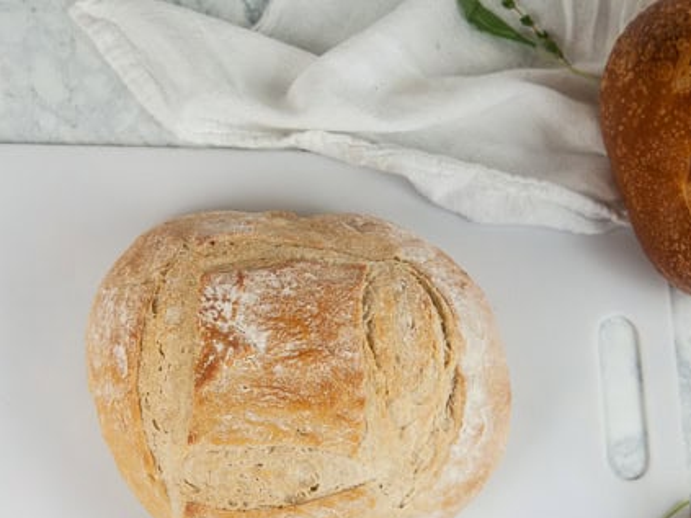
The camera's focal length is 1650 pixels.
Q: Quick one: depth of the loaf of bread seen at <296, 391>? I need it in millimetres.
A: Roughly 752 mm.
